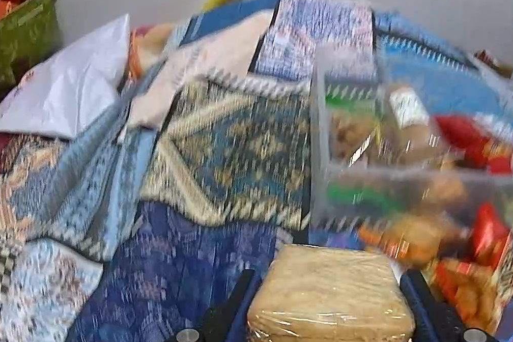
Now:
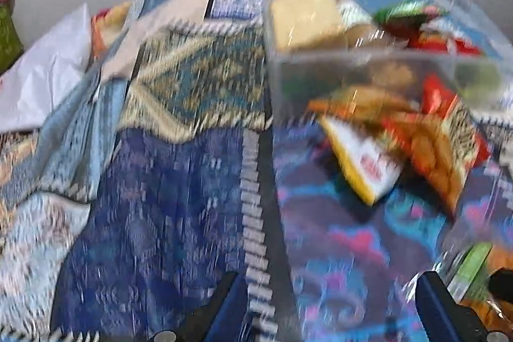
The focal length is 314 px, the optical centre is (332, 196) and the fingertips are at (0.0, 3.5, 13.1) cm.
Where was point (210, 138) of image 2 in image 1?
[241, 233]
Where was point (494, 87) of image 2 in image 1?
out of view
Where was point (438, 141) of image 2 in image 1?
[485, 295]
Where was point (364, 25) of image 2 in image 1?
[421, 126]
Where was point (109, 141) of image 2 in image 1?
[130, 203]
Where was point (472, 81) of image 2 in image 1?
out of view
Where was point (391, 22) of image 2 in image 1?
[452, 131]
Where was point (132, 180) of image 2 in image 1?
[151, 273]
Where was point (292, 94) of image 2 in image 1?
[336, 202]
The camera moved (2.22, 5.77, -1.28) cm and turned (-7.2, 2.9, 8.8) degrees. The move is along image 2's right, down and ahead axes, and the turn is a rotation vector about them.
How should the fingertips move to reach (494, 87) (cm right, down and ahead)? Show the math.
Match in image 1: out of view, so can't triangulate
Estimated depth ≈ 28.1 cm
Right of the camera ≈ 16.8 cm
Down from the camera ≈ -11.3 cm
Offset = (right, down, depth) - fingertips = (16.8, -11.3, 28.1) - (0.0, 3.5, 13.1) = (16.8, -14.8, 15.0) cm
Between the fingers? no
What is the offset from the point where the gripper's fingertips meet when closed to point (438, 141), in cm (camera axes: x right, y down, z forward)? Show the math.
Match in image 1: (485, 295)
Lens distortion: too large to triangulate
Estimated depth ≈ 18.9 cm
Right of the camera ≈ 6.7 cm
Down from the camera ≈ -3.5 cm
Offset = (right, down, depth) - fingertips = (6.7, -3.5, 18.9) - (0.0, 3.5, 13.1) = (6.7, -7.0, 5.8) cm
Between the fingers? no
